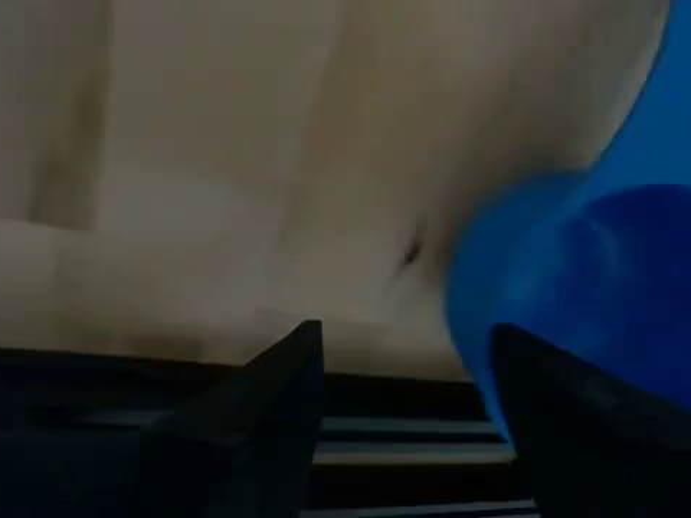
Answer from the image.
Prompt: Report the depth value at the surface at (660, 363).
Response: About 5.5 inches.

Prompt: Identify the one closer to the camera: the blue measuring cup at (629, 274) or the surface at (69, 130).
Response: The surface at (69, 130).

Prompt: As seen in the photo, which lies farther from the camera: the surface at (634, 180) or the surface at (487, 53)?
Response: The surface at (487, 53).

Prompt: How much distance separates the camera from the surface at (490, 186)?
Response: About 6.0 inches.

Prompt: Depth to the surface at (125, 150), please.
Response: About 4.8 inches.

